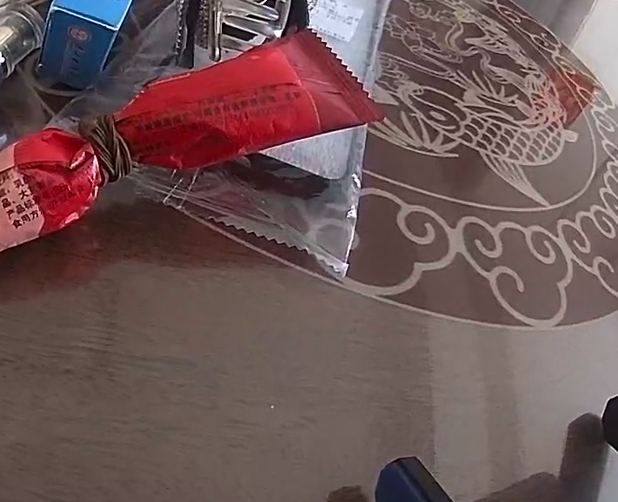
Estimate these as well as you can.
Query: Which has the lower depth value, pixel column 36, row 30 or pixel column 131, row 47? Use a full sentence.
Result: For pixel column 36, row 30 versus pixel column 131, row 47, closer to the camera is pixel column 36, row 30.
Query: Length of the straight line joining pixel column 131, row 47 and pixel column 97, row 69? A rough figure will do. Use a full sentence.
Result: As the crow flies, pixel column 131, row 47 to pixel column 97, row 69 is 3 cm.
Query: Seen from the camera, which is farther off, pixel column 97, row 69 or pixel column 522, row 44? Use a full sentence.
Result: Of pixel column 97, row 69 and pixel column 522, row 44, the more distant from the viewpoint is pixel column 522, row 44.
